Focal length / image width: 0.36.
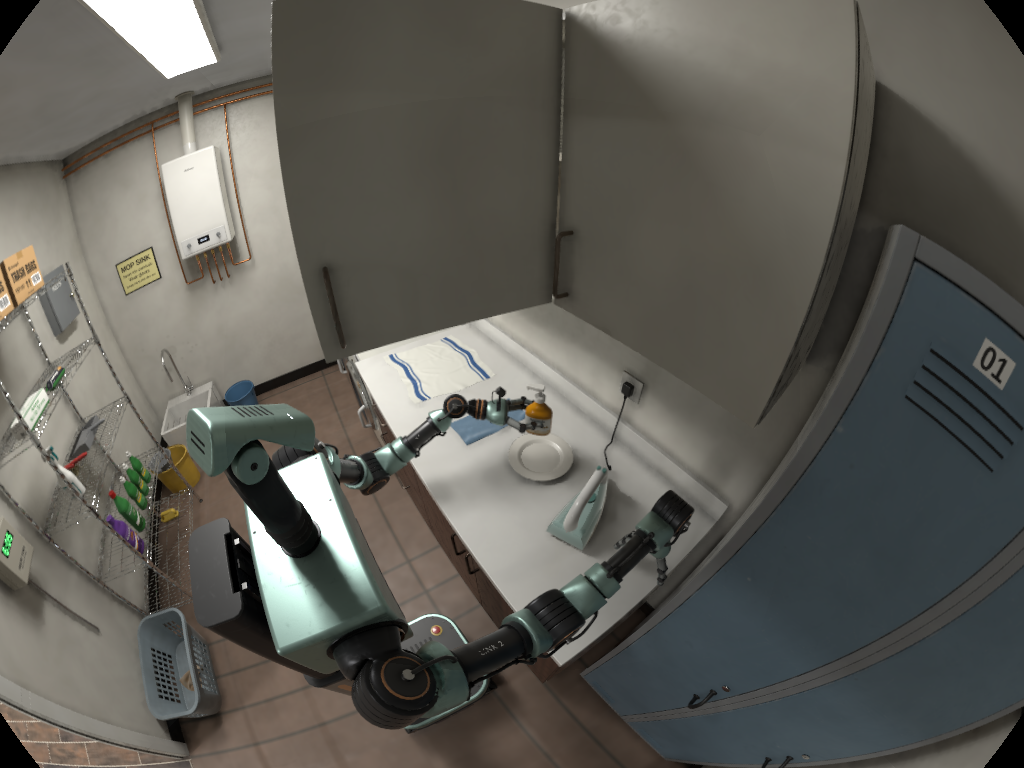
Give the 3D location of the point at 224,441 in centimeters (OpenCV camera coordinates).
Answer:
(-27.4, 5.5, 27.2)

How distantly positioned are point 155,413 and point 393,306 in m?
3.326

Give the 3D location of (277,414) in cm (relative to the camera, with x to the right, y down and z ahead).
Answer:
(-26.5, 3.4, 35.5)

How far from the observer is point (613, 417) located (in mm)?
1214

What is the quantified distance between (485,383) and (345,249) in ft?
3.316

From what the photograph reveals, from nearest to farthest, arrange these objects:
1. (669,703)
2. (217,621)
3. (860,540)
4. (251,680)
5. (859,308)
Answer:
1. (860,540)
2. (217,621)
3. (859,308)
4. (669,703)
5. (251,680)

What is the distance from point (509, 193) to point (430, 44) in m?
0.299

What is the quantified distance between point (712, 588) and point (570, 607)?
0.817ft

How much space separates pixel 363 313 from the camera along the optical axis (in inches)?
22.90

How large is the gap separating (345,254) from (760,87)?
24.76 inches

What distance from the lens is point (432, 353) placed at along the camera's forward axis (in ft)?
5.433

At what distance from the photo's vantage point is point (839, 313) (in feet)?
1.688

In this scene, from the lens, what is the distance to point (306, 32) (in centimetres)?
27.7

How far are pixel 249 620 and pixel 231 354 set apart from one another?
2.948m

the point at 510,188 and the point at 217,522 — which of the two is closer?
the point at 217,522

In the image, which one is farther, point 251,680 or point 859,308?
point 251,680

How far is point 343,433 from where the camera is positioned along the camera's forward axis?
244.5cm

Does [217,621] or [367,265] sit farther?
[367,265]

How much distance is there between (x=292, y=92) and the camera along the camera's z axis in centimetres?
32.6

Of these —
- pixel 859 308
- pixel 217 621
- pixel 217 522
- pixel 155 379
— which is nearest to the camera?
pixel 217 621

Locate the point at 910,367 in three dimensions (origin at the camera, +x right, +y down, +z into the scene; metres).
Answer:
(0.333, -0.014, 0.175)

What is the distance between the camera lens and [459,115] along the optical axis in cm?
46.5

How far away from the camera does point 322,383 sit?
2.907 m
